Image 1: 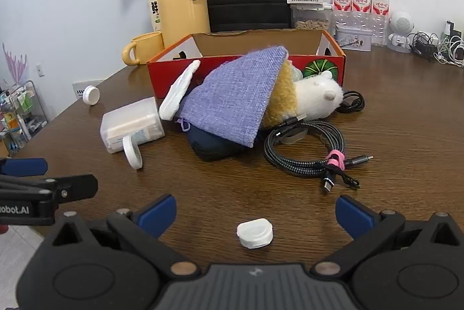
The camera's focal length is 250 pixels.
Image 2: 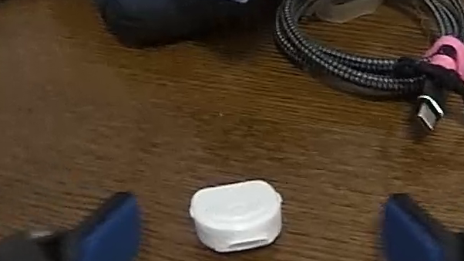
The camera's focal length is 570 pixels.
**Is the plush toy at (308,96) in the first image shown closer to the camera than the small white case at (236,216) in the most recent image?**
No.

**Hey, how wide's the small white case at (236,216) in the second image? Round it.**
Around 0.03 m.

